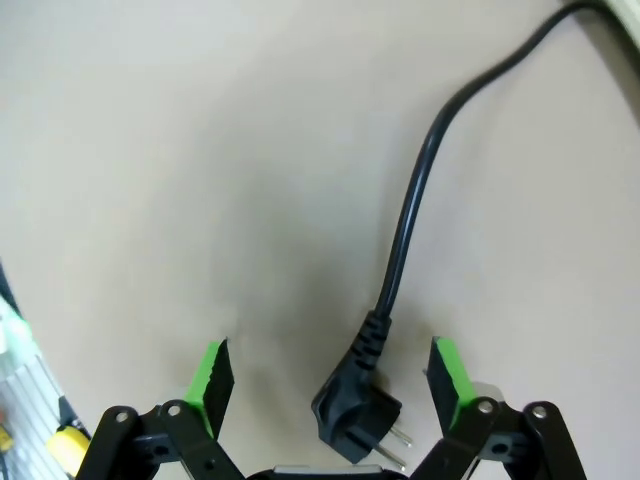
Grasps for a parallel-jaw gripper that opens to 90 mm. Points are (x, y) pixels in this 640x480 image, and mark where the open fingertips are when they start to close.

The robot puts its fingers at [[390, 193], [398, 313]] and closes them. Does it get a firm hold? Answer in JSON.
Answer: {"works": false, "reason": "too_narrow"}

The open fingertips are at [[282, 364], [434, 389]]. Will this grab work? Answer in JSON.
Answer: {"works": false, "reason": "off_balance"}

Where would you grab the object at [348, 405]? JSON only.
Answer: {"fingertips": [[365, 220], [429, 248]]}

